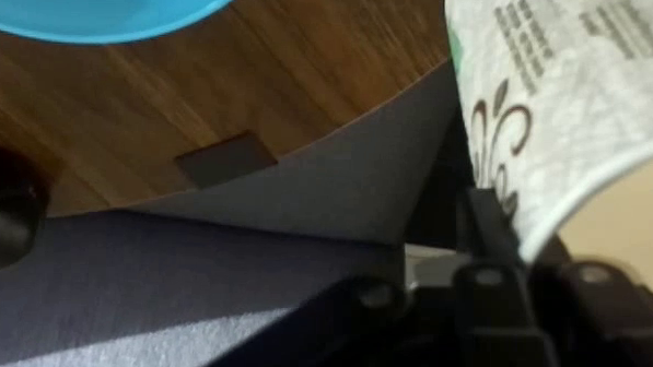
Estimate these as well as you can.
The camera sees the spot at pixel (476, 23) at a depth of 0.186 m.
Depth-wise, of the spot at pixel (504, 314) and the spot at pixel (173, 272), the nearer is the spot at pixel (504, 314).
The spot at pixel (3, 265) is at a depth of 0.440 m.
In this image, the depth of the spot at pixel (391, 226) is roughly 1.505 m.
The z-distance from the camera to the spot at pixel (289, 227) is 1.525 m.
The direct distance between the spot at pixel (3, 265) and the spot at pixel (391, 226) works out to 1.106 m.
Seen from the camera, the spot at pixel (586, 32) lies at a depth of 0.152 m.
